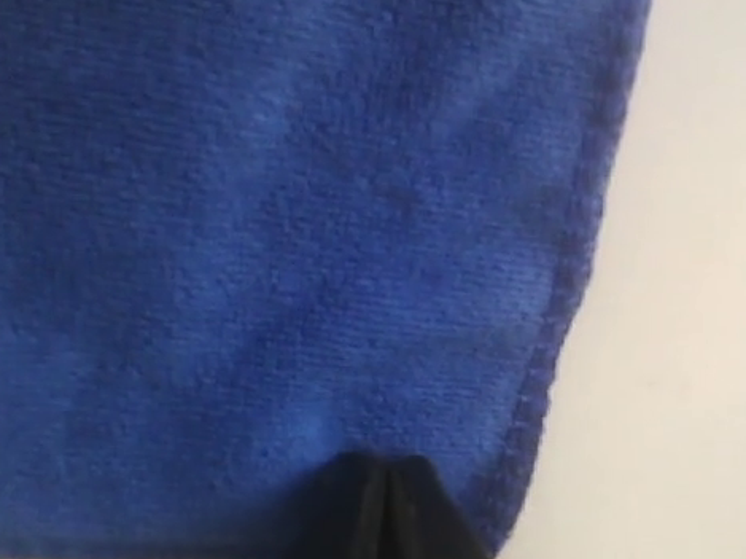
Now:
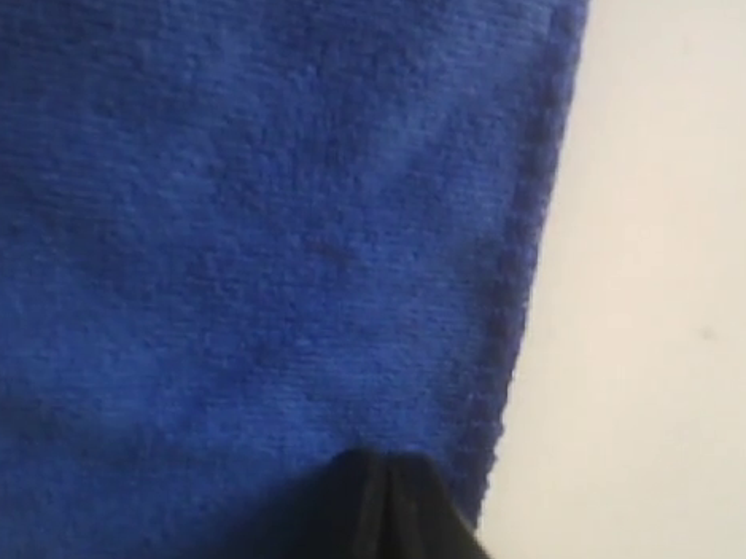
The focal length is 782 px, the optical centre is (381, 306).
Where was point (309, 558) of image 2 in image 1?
on the gripper
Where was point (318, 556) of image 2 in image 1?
on the gripper
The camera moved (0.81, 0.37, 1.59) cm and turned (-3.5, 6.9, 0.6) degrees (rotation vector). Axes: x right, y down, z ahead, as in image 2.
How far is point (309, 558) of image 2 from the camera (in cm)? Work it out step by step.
In image 1: it moves with the camera, so can't triangulate
Depth by eye ~ 8.6 cm
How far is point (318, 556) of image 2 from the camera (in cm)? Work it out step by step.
In image 1: it moves with the camera, so can't triangulate
Depth by eye ~ 8.6 cm
